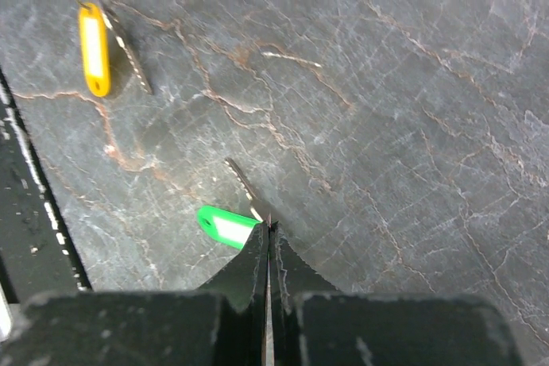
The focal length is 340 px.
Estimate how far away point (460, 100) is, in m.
0.17
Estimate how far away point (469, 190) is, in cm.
16.9
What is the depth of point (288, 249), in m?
0.11
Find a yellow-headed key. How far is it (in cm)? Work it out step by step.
Location: (90, 21)
Endpoints: (82, 51), (107, 48)
Apparent size = √((107 - 82)² + (51 - 48)²) = 25 px
True size ≈ 1.4 cm
Distance = focal length × true size / apparent size = 340 × 1.4 / 25 = 19.0 cm
